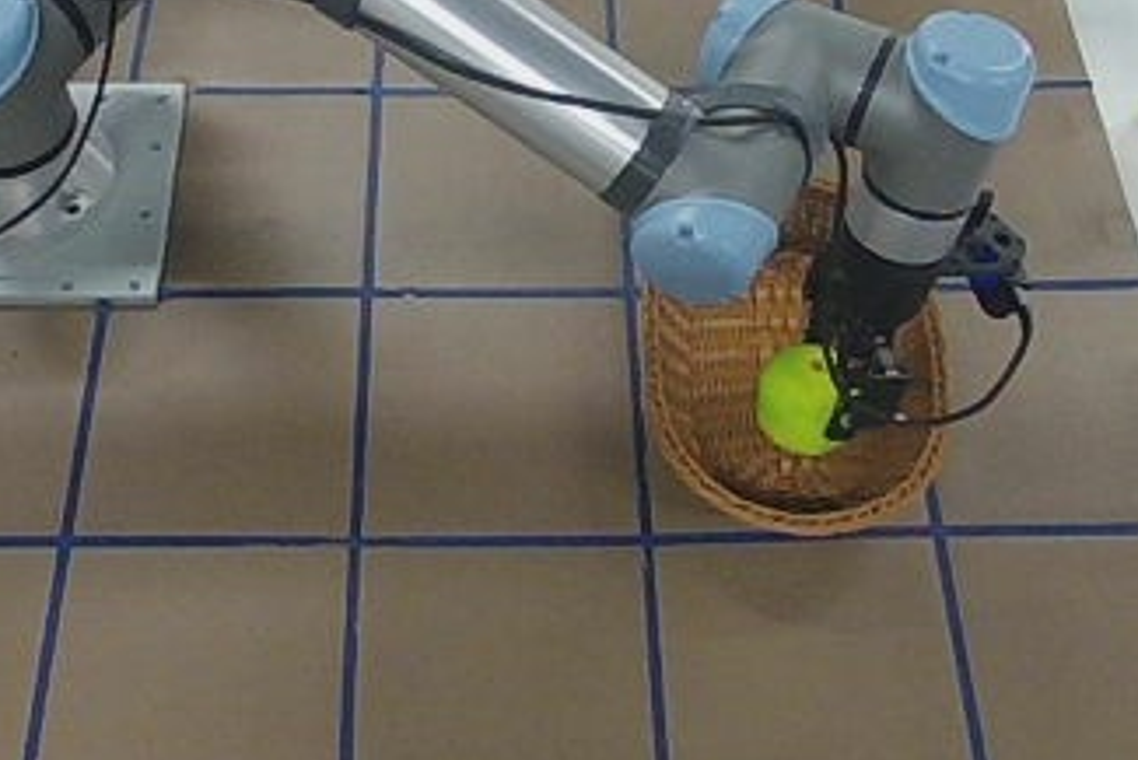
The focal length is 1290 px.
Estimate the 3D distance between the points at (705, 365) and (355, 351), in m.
0.309
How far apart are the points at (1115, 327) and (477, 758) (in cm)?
68.2
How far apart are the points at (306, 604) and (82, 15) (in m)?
0.525
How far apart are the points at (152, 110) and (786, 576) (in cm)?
74.8
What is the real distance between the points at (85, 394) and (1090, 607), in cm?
85.7
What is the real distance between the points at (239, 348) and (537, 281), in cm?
27.7
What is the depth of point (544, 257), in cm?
120.3
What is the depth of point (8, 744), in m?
0.983
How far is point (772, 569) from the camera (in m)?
1.052
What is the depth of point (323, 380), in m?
1.143
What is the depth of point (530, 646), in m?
1.023
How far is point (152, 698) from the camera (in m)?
1.004
